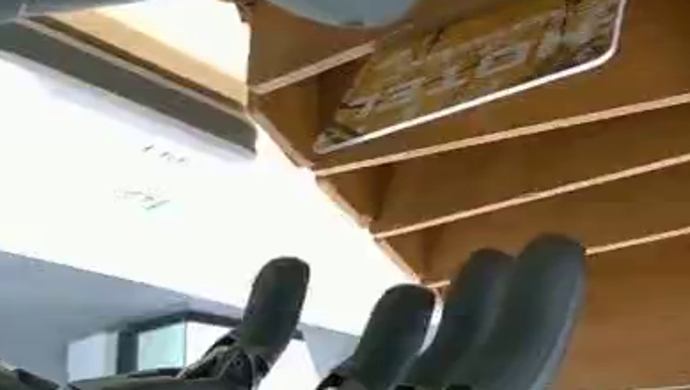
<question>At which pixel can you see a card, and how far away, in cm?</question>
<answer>column 483, row 54, 13 cm</answer>
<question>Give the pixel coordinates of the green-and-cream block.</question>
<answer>I can't answer that: there isn't a green-and-cream block in the photo.</answer>
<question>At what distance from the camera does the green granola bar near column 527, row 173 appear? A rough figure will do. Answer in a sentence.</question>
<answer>I can't find the green granola bar in this picture.</answer>
